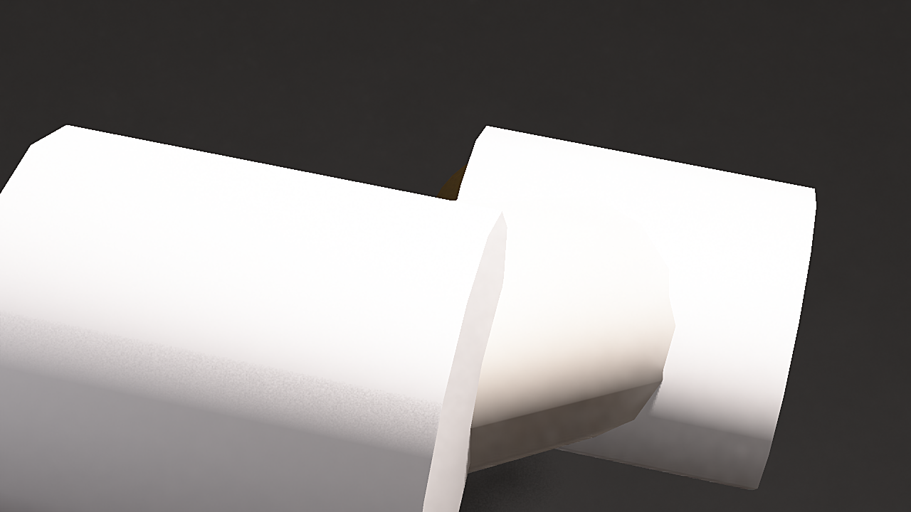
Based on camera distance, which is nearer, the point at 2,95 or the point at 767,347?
the point at 767,347

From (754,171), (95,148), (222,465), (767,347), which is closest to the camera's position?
(222,465)

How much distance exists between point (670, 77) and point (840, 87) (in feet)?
0.48

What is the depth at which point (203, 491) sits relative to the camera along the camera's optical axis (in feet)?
1.43

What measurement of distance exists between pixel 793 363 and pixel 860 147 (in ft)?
0.88

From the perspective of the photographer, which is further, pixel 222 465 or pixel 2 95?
pixel 2 95

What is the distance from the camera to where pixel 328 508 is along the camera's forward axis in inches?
16.99

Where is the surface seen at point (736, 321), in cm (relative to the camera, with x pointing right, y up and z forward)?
(9.2, -2.2, 59.8)

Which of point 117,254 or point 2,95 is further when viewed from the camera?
point 2,95

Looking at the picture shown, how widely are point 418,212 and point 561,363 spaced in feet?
0.33

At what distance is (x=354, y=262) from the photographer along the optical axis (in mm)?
439

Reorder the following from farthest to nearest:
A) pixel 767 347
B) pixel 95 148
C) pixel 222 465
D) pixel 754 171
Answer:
pixel 754 171 > pixel 767 347 > pixel 95 148 > pixel 222 465

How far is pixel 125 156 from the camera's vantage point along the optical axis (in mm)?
467

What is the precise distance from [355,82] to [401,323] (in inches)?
43.67

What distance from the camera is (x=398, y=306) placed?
1.417ft

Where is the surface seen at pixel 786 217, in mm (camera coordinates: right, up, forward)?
(112, 13, 616)

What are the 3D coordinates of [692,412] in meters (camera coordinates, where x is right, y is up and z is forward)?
(0.079, -0.052, 0.607)

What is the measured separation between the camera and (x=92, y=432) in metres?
0.43

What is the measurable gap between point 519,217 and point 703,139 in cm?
96.2

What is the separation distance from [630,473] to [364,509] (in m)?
0.82

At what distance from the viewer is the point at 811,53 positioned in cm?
160.1

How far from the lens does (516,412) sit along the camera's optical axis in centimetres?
52.7

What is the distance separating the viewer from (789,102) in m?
1.55
